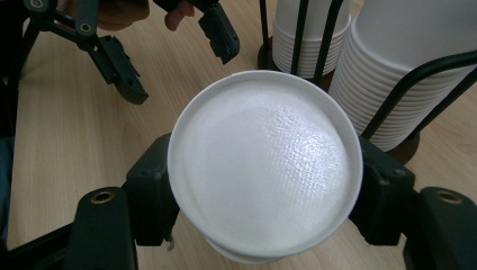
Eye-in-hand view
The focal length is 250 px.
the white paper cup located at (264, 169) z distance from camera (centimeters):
7.5
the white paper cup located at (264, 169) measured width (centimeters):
5.7
